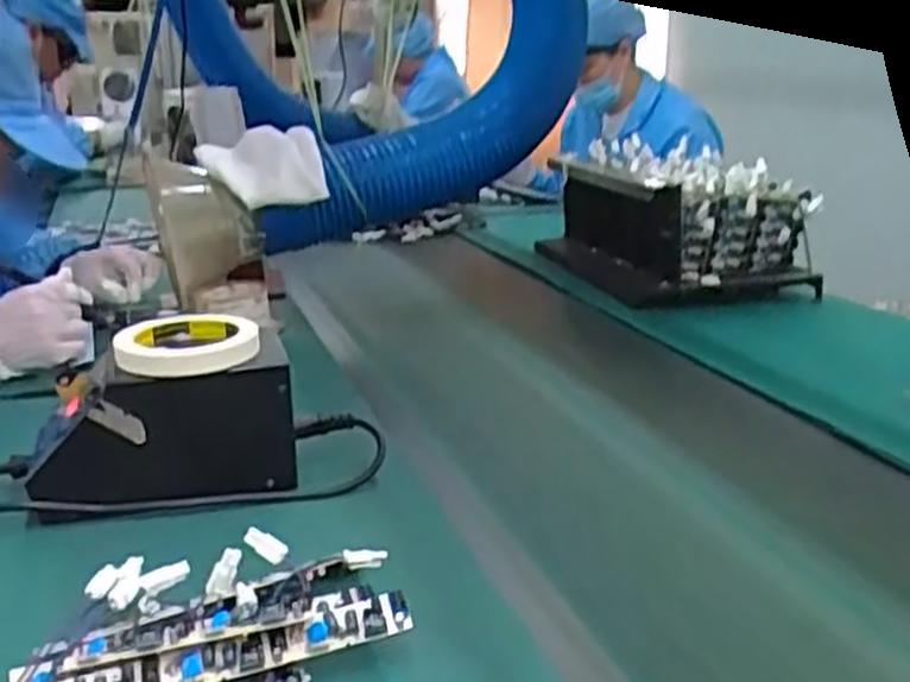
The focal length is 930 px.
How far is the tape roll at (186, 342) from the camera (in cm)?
68.8
